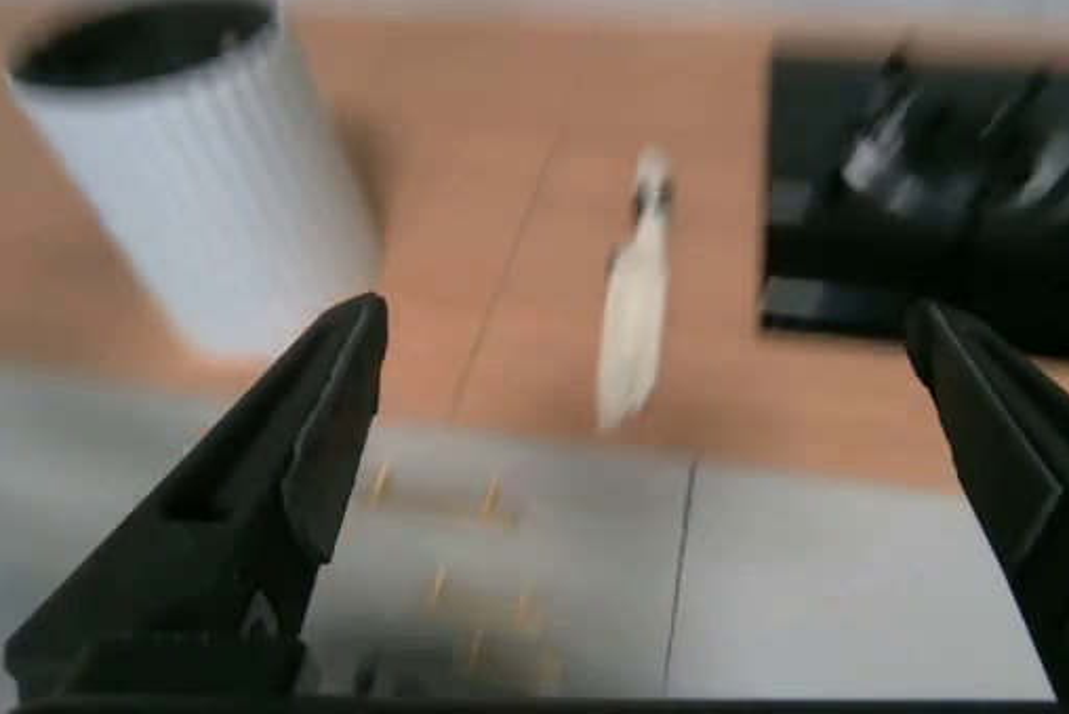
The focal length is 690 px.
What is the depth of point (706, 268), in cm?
52.0
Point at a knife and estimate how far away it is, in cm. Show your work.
Pixel: (636, 302)
Opposite edges: (607, 286), (667, 293)
Span in pixels = √((667 − 607)² + (293 − 286)²) = 60 px
Actual span ≈ 4.4 cm
Distance = focal length × actual span / span in pixels = 690 × 4.4 / 60 = 50.6 cm
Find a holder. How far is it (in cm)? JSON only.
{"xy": [196, 156], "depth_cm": 34.7}
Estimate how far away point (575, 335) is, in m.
0.487
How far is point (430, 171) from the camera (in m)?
0.605
